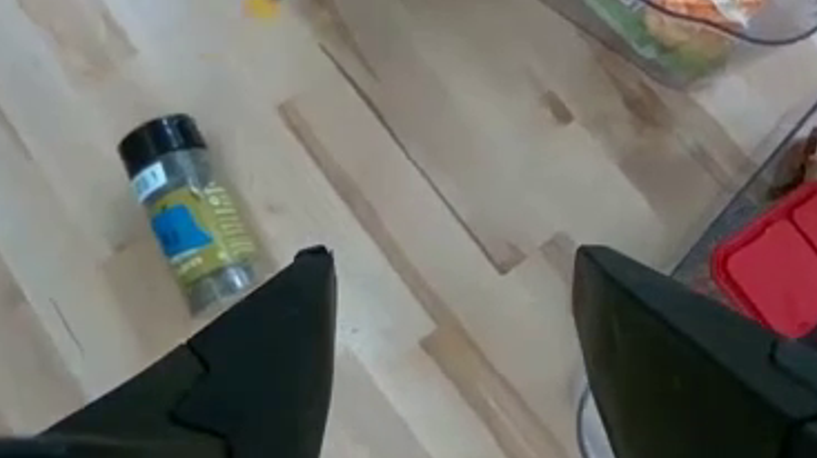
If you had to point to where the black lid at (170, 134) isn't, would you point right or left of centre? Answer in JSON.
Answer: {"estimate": "right"}
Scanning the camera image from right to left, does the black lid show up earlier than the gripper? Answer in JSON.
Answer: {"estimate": "no"}
